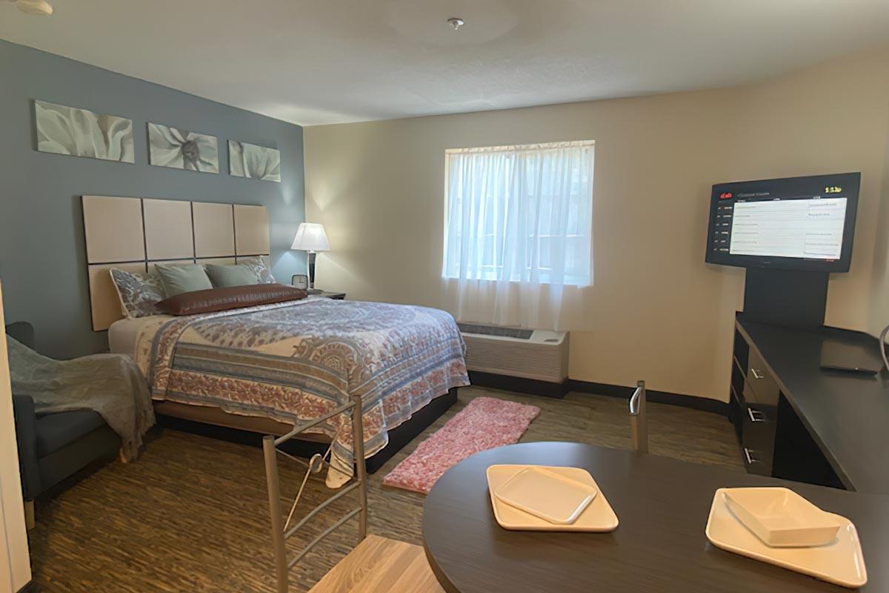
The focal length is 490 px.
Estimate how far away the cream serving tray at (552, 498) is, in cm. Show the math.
Endpoints: (489, 496), (607, 500)
Actual size ≈ 24.7 cm
Size in the image = √((607 − 489)² + (500 − 496)²) = 118 px
Distance = focal length × actual size ÷ size in the image = 490 × 24.7 ÷ 118 = 102.6 cm
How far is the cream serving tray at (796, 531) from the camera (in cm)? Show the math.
Endpoints: (710, 505), (863, 552)
Actual size ≈ 28.5 cm
Size in the image = √((863 − 710)² + (552 − 505)²) = 160 px
Distance = focal length × actual size ÷ size in the image = 490 × 28.5 ÷ 160 = 87.3 cm
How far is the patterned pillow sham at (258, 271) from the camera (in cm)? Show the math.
Endpoints: (246, 257), (275, 283)
Actual size ≈ 35.6 cm
Size in the image = √((275 − 246)² + (283 − 257)²) = 39 px
Distance = focal length × actual size ÷ size in the image = 490 × 35.6 ÷ 39 = 447.3 cm
